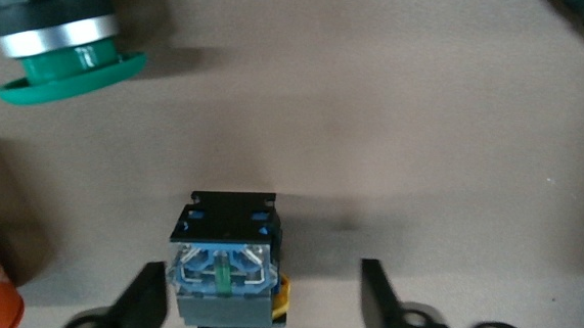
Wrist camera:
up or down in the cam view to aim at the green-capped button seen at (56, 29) up
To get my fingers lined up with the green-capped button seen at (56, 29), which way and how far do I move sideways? left 0.047 m
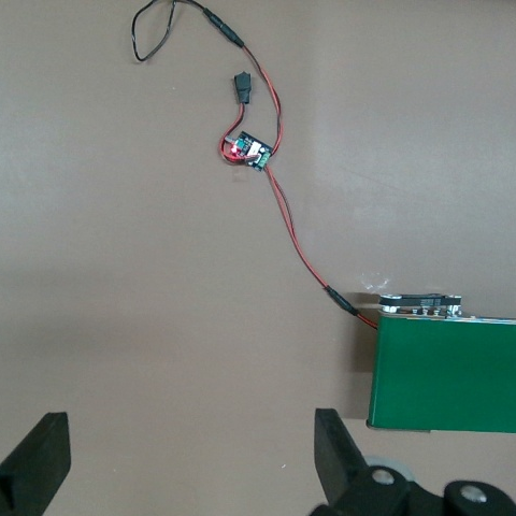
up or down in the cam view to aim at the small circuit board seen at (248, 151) up
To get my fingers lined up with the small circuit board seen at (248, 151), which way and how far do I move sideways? right 0.047 m
